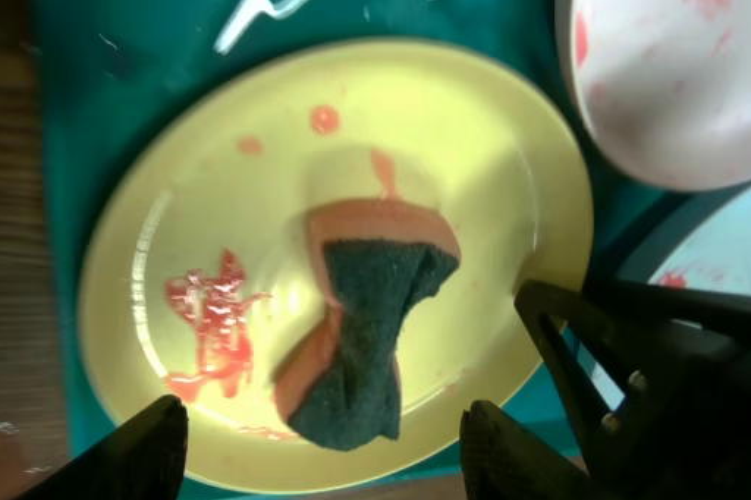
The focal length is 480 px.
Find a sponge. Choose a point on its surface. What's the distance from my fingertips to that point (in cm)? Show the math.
Where the fingertips would meet: at (321, 420), depth: about 9.5 cm
Sponge: at (385, 250), depth: about 14.7 cm
Forward = object depth - fingertip depth = 14.7 - 9.5 = 5.2 cm
Right of the fingertips: about 1.9 cm
Down from the fingertips: about -3.4 cm
Distance = sqrt(forward^2 + right^2 + down^2) = sqrt(5.2^2 + 1.9^2 + (-3.4)^2) = 6.5 cm
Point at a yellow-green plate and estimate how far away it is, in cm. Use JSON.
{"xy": [263, 156], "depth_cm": 15.3}
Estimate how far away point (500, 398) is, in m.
0.218
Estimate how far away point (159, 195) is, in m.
0.148
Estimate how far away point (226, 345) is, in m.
0.185
